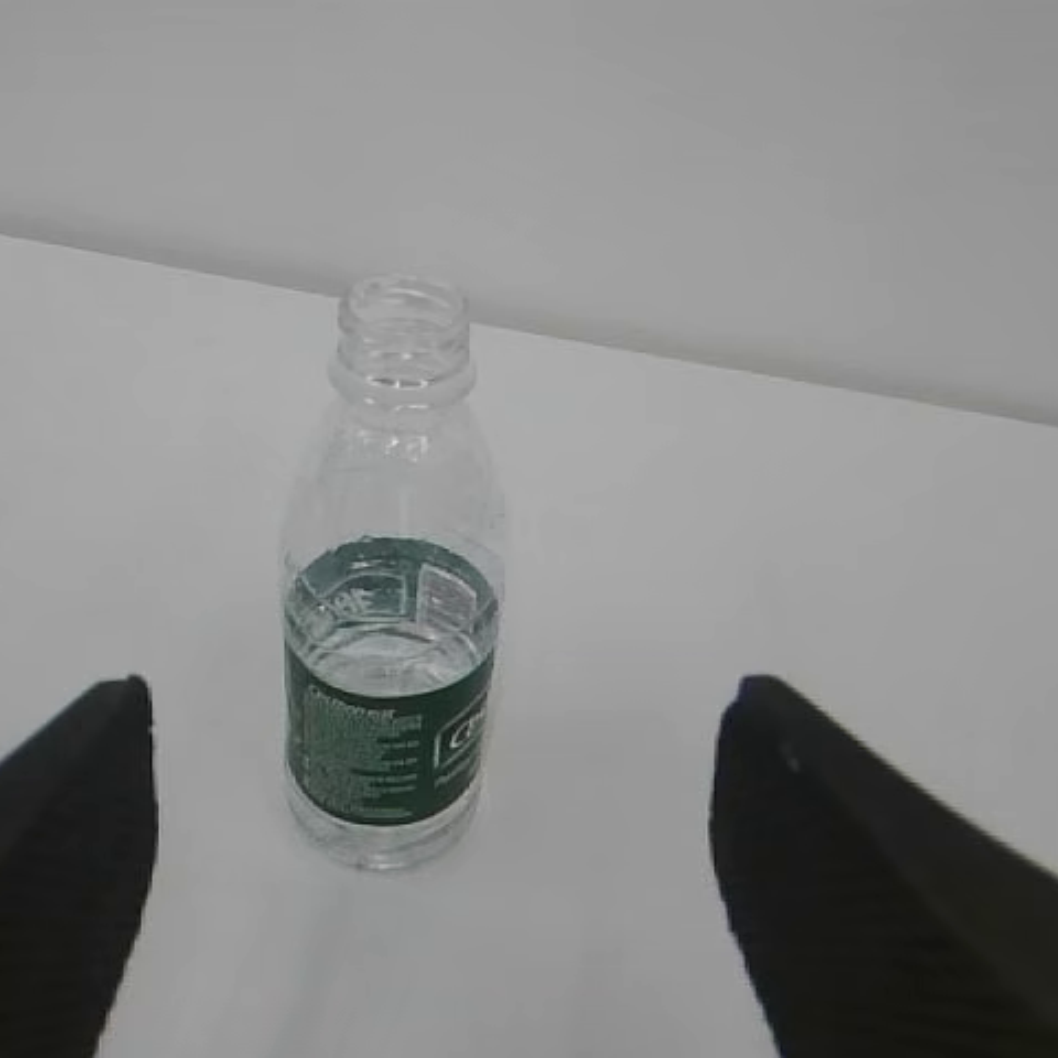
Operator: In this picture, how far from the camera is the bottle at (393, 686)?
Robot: 27.1 centimeters
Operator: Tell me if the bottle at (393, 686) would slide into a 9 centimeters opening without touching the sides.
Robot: Yes
